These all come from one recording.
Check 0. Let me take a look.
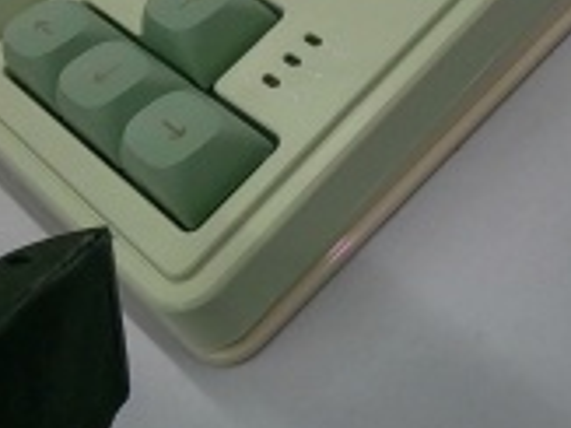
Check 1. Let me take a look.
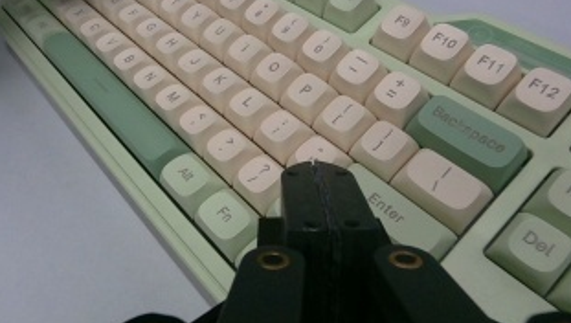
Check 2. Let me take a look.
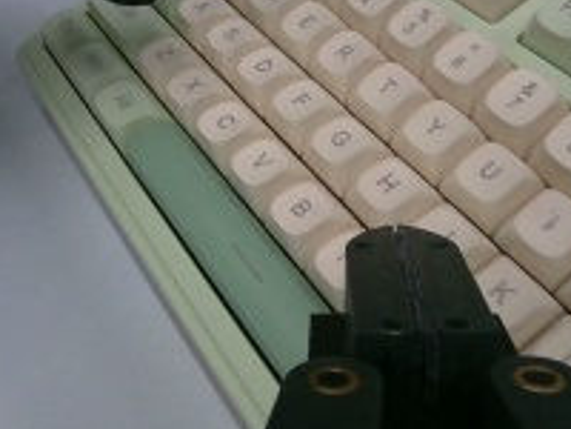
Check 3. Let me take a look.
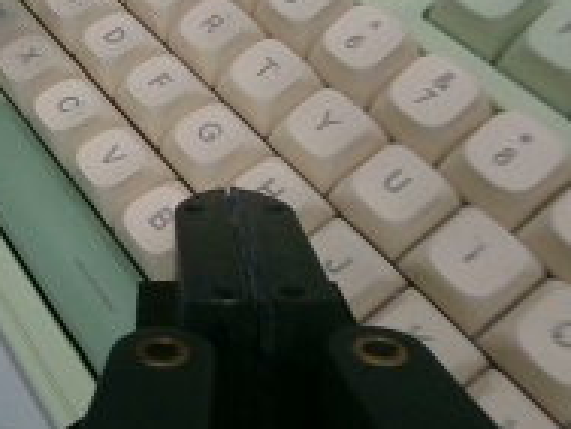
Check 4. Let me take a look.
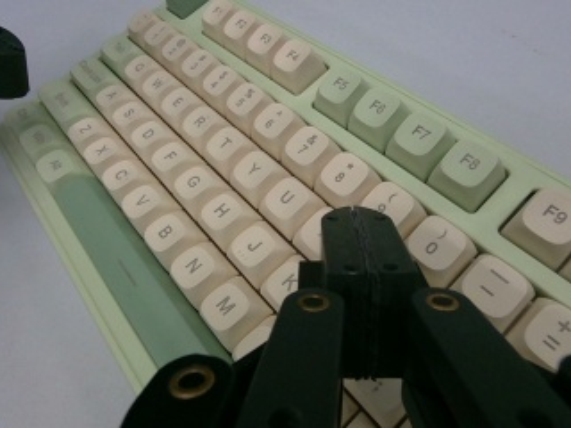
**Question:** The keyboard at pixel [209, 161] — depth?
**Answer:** 15.7 cm

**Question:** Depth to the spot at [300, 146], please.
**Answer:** 13.9 cm

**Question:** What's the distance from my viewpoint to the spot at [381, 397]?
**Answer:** 9.2 cm

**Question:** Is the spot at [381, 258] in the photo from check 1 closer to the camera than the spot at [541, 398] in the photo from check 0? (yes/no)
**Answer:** yes

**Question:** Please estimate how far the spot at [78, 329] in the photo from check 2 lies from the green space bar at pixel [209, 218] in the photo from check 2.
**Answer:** 5.7 cm

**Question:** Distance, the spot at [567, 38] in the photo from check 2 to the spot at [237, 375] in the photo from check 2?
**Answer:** 11.2 cm

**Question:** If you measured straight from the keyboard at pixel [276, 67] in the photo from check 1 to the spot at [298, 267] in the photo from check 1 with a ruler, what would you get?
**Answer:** 11.6 cm

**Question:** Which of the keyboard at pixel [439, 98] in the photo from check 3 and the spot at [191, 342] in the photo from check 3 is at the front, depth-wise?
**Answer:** the spot at [191, 342] in the photo from check 3

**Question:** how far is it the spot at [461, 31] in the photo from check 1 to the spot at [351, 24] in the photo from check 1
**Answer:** 4.5 cm

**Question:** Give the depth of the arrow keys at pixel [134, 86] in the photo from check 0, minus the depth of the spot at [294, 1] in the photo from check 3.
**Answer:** -2.2 cm

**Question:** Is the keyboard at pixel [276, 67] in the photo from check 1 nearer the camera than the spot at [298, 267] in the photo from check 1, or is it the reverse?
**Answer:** the spot at [298, 267] in the photo from check 1

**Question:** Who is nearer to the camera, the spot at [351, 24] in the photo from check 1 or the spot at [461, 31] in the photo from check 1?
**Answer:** the spot at [461, 31] in the photo from check 1

